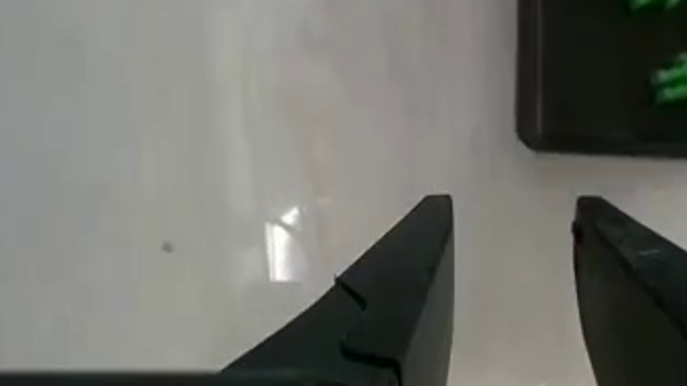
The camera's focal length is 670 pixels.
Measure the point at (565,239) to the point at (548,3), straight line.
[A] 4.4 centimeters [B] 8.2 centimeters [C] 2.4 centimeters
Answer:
[B]
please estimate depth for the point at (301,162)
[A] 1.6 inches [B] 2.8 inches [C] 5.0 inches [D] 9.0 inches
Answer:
[D]
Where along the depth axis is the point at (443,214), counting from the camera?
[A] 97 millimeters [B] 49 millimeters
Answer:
[A]
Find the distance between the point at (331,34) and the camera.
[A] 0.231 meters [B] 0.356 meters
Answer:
[A]
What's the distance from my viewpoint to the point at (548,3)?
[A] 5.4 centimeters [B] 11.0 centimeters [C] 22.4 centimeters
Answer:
[C]
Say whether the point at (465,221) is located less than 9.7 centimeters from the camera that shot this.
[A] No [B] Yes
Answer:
[A]
